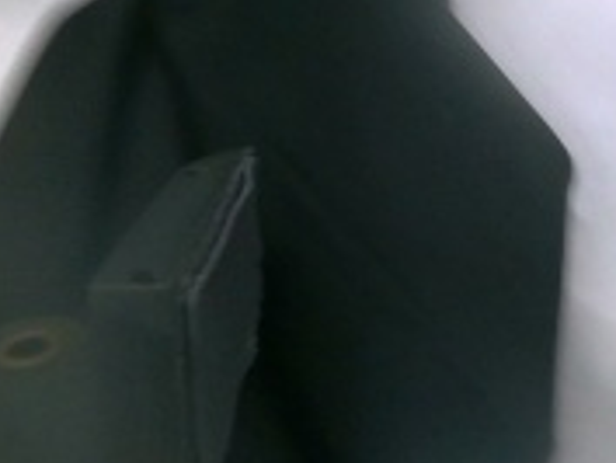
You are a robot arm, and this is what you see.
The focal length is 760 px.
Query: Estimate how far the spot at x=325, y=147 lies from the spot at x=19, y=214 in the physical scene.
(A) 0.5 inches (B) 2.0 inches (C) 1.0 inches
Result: B
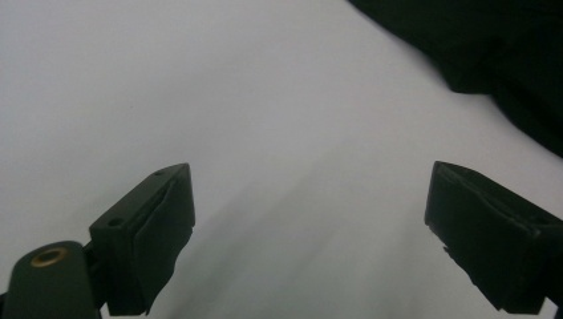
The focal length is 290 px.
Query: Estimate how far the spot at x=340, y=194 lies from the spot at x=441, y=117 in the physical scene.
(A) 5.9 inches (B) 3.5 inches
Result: B
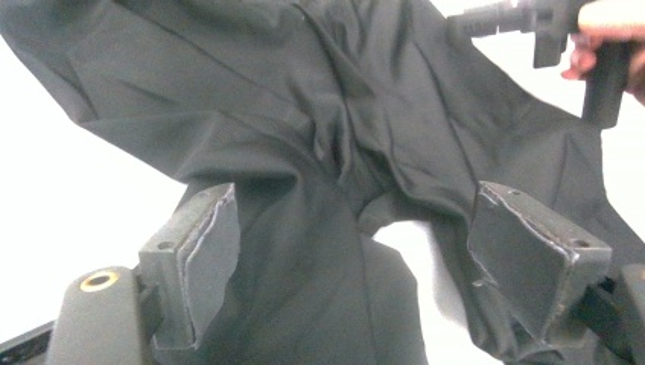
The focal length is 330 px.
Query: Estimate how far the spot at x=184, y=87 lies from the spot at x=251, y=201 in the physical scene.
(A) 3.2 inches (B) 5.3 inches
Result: A
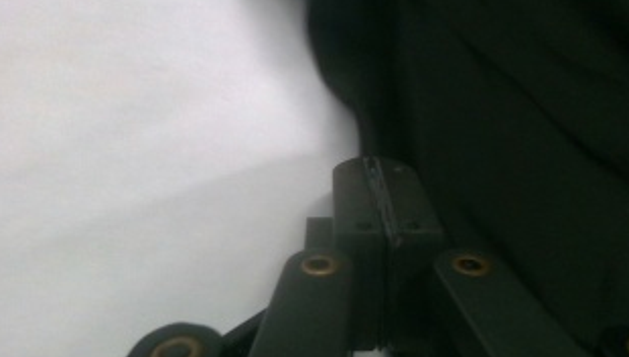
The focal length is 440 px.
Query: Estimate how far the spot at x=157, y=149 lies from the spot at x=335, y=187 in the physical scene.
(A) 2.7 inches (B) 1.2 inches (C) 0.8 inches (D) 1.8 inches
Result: D
